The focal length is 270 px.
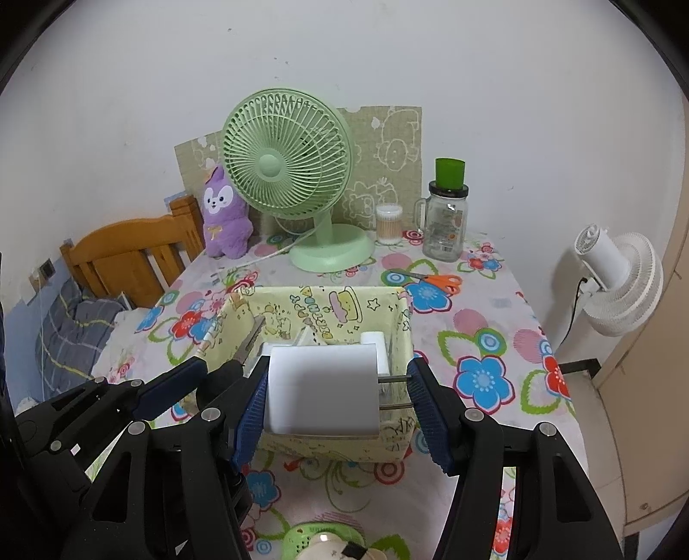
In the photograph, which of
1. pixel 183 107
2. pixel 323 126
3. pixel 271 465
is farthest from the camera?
pixel 183 107

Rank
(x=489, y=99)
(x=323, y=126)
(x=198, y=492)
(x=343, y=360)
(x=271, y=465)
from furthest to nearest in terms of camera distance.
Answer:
(x=489, y=99) → (x=323, y=126) → (x=271, y=465) → (x=343, y=360) → (x=198, y=492)

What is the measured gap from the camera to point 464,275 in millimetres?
432

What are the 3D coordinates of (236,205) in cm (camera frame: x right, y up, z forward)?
(-22.7, 19.2, 51.4)

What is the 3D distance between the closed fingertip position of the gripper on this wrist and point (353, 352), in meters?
0.028

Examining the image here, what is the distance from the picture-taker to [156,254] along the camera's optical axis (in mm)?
683

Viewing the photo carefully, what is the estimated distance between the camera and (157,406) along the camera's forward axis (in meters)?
0.104

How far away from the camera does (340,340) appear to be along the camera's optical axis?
0.313 m

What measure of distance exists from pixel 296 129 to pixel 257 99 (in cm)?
8.0

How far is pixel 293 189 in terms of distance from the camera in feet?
1.148

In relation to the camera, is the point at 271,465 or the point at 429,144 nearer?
the point at 271,465

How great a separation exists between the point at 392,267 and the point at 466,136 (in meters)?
0.333

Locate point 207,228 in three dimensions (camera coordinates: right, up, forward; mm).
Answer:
(-304, 151, 531)

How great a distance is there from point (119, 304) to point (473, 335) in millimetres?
1126

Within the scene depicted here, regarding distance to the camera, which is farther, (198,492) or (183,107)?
(183,107)

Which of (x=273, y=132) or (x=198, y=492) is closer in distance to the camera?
(x=198, y=492)

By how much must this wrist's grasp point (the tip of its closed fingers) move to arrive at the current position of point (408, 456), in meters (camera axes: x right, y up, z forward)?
(0.063, -0.121, 0.089)

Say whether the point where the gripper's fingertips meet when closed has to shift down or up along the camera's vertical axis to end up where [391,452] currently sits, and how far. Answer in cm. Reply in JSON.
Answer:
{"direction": "down", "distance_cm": 9.1}

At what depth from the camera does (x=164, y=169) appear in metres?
0.539

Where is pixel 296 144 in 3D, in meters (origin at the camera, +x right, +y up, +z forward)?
(-0.059, 0.195, 0.302)

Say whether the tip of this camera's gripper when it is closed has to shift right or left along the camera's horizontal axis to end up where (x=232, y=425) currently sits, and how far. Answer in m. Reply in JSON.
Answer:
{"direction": "left", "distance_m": 0.035}

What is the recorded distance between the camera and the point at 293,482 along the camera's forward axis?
20.7 centimetres

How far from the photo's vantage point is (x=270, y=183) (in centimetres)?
34.7

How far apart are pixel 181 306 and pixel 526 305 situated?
0.614 meters

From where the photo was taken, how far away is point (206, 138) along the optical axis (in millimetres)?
490

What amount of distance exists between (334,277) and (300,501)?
1.157ft

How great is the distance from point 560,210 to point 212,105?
0.890 meters
